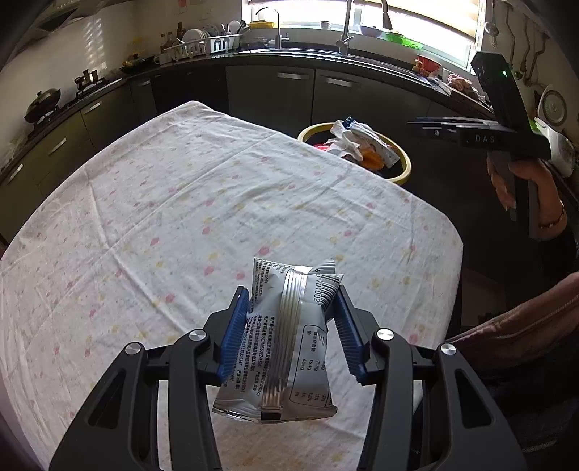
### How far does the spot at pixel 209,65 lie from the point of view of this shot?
28 in

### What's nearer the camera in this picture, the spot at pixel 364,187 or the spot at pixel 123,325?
the spot at pixel 123,325

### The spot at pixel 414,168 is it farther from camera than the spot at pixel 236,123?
yep

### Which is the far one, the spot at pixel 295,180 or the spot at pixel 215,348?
the spot at pixel 295,180

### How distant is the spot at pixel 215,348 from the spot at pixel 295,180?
8 in

